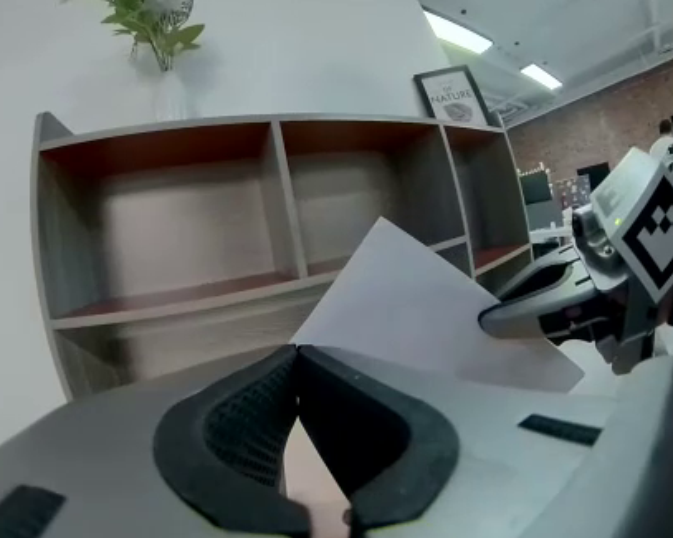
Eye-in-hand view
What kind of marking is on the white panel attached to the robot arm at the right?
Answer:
A black and white square-patterned marker
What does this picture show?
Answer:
A robot gripper is in front of a grey shelf unit with empty compartments, while another gripper on the right holds a white sheet.
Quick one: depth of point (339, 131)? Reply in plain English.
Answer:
I'd say 36.8 centimeters.
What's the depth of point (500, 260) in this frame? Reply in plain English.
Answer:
It's roughly 49.8 centimeters from the lens.
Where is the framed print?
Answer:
It is on top of the shelf unit, near its right end.
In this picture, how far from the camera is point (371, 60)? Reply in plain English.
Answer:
About 50.9 centimeters.
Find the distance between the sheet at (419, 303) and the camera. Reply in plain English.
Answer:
It's 22.4 centimeters away.
